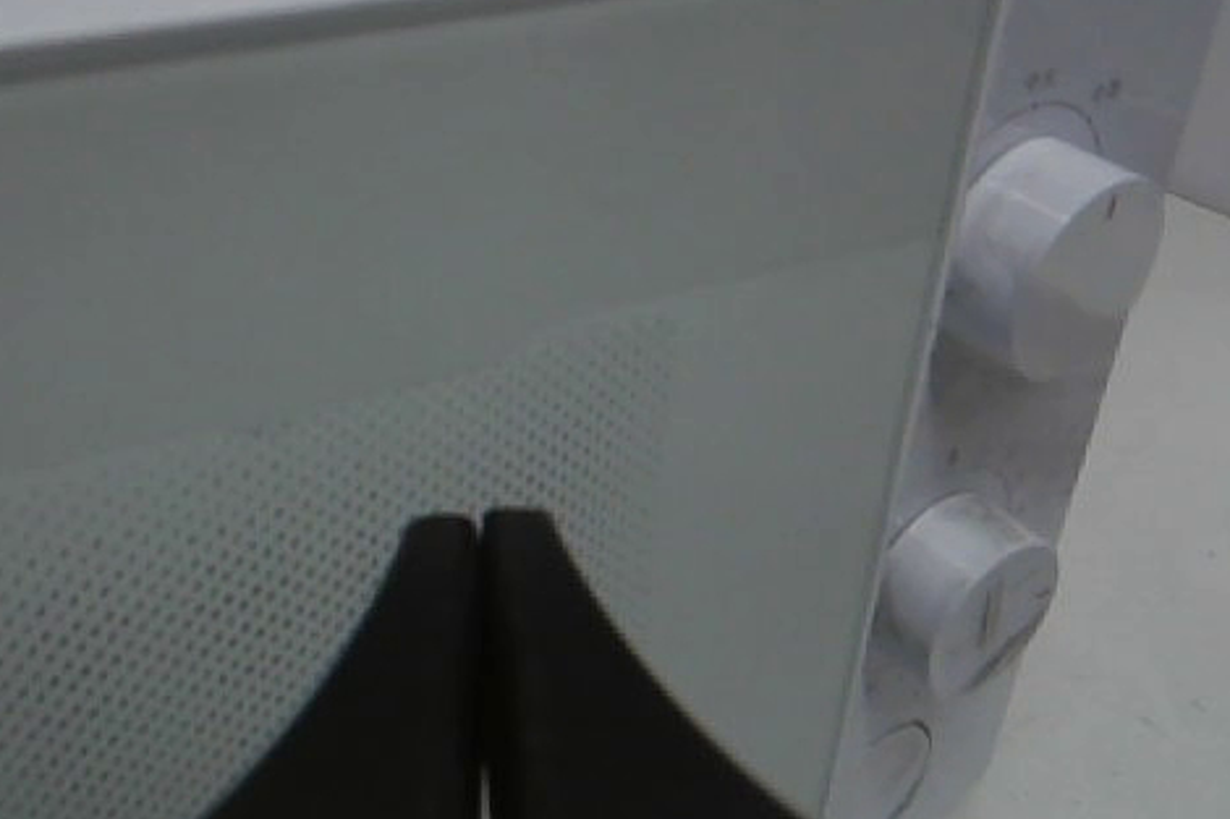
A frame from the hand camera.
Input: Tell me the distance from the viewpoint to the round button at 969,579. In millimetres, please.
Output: 234 millimetres
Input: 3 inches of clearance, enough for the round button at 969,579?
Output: yep
